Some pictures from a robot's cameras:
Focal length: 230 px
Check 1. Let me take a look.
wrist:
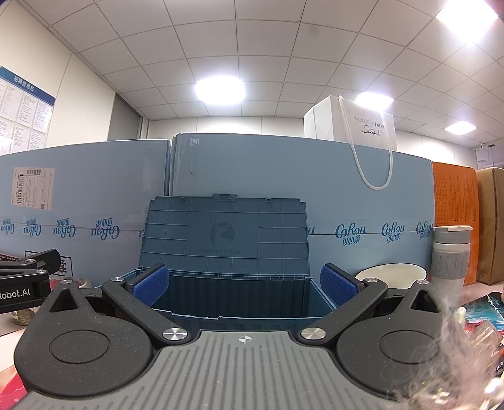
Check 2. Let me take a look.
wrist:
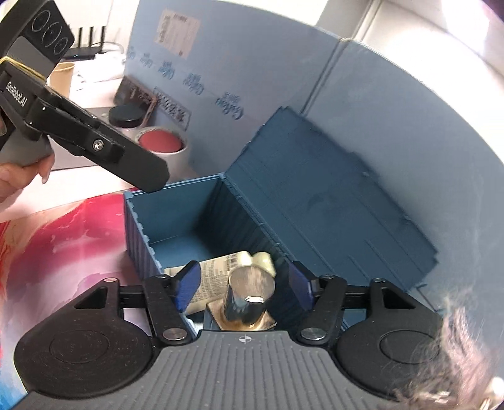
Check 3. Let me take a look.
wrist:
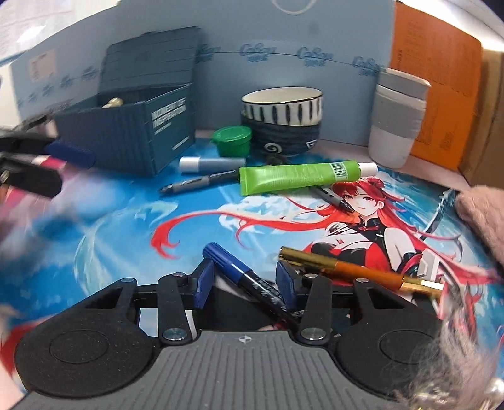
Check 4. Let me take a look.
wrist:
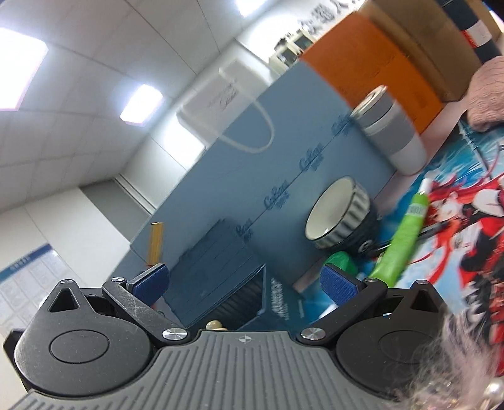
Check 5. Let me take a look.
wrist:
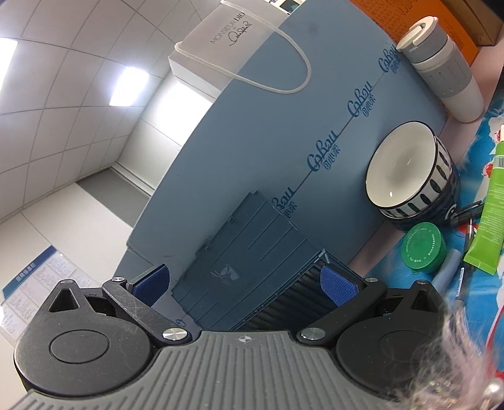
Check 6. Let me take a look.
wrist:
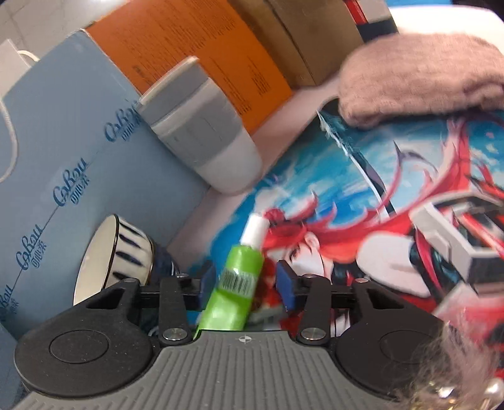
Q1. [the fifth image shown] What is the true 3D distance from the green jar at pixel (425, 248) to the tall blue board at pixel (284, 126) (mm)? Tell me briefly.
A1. roughly 202mm

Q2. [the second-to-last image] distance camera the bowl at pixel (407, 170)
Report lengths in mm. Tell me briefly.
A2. 202mm, roughly.

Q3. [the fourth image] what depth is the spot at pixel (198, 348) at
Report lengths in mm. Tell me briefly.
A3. It's about 52mm away.

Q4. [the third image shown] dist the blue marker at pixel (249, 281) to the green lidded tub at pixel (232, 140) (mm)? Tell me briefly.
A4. About 174mm.

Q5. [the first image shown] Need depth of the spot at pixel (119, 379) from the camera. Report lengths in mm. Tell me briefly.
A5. I'd say 37mm.

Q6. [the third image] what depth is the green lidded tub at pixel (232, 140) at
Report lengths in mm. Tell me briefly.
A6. It's 266mm away.

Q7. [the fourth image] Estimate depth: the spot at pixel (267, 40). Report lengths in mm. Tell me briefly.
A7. Depth: 3291mm.

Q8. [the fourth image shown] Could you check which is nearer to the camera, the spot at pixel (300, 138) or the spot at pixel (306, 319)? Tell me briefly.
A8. Pretty sure it's the spot at pixel (306, 319).

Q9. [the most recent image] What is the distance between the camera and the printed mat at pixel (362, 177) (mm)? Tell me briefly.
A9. Depth: 180mm.

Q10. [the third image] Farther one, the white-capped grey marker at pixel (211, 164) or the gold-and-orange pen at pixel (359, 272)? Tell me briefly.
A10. the white-capped grey marker

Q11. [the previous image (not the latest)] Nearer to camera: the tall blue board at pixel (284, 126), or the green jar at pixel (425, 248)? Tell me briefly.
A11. The green jar is in front.

